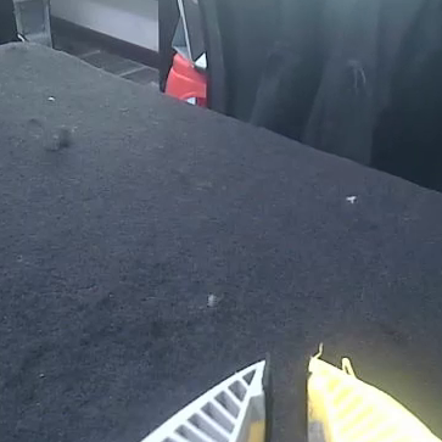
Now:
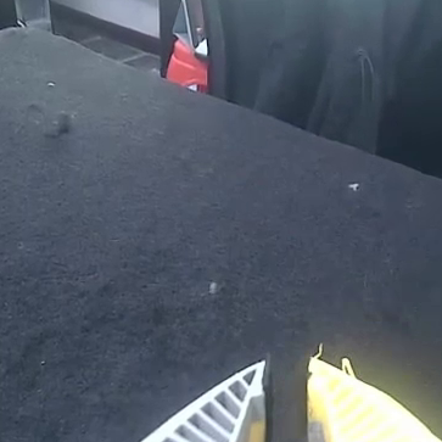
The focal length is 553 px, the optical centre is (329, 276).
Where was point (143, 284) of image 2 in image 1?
[142, 297]
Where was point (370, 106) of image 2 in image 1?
[368, 120]
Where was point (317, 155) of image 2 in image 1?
[315, 168]
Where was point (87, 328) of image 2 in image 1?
[85, 341]
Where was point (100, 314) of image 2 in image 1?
[99, 327]
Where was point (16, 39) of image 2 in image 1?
[17, 54]
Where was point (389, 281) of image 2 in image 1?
[386, 294]
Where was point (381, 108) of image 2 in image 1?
[378, 122]
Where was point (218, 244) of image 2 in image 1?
[217, 256]
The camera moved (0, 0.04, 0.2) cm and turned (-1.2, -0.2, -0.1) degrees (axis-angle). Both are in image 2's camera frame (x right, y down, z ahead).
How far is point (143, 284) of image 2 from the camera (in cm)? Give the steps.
Match in image 1: (142, 297)
Lens distortion: small
Without the rotation = (142, 297) rotated by (1.2, 0.2, 0.1) degrees = (144, 285)
Disparity in x = 144 - 143 = 1 px, too small to triangulate
Depth ≈ 33.7 cm
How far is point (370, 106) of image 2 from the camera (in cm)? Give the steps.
Match in image 1: (368, 120)
Lens distortion: small
Without the rotation = (368, 120) rotated by (1.2, 0.2, 0.1) degrees = (370, 107)
Disparity in y = 107 - 106 = 1 px, too small to triangulate
Depth ≈ 62.7 cm
